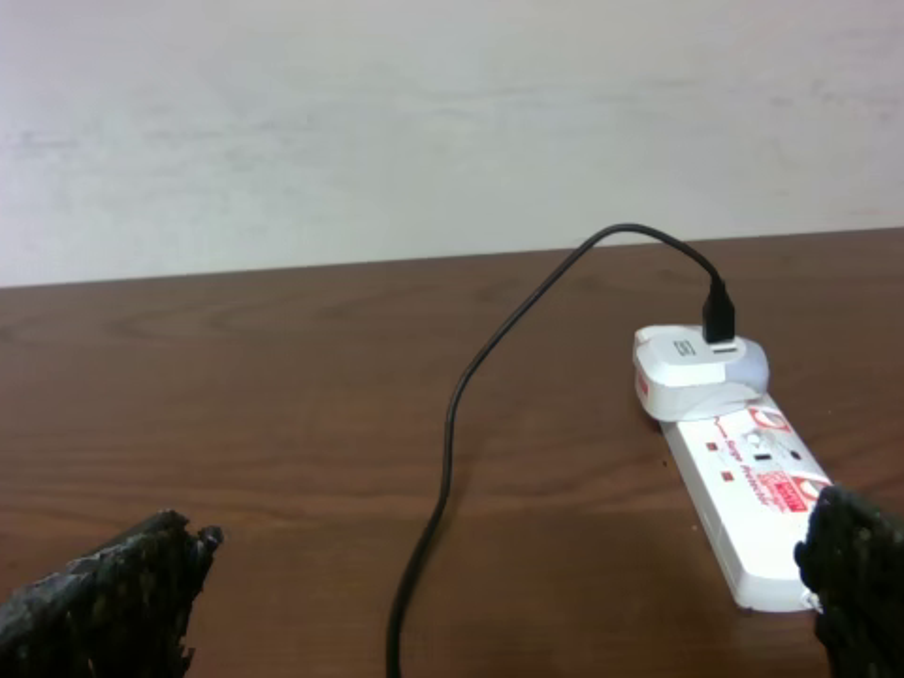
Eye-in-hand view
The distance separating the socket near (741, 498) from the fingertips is 9 in.
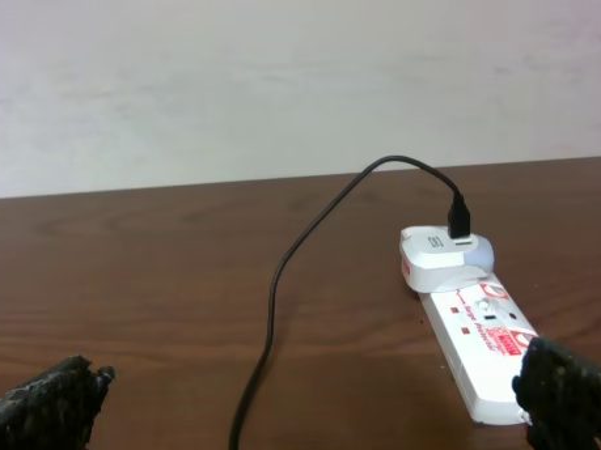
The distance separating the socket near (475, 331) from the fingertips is 10 in.
